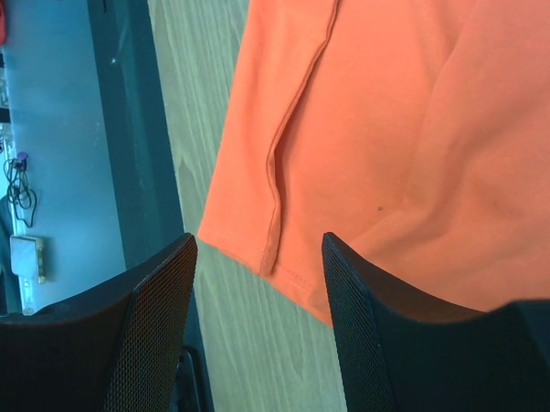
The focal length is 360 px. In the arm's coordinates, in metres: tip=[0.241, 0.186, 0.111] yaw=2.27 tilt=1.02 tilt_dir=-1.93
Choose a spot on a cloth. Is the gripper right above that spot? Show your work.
Cloth: at (393, 124)
Where the gripper would land: (361, 220)
Error right in the image ~ 0.021 m
Error up in the image ~ 0.057 m
Image right, in the arm's axes = (cos(yaw), sin(yaw)) = (cos(2.27), sin(2.27)) = (-0.644, 0.765)
Image up, in the arm's axes = (-sin(yaw), cos(yaw)) = (-0.765, -0.644)
Move = error right * image right + error up * image up = 0.021 * (-0.644, 0.765) + 0.057 * (-0.765, -0.644) = (-0.057, -0.021) m
Target = tip + move = (0.241, 0.186) + (-0.057, -0.021) = (0.184, 0.165) m
Length of the move = sqrt((-0.057)**2 + (-0.021)**2) = 0.061 m
Lined up (within 0.02 m)? 0.061 >= 0.02, so no
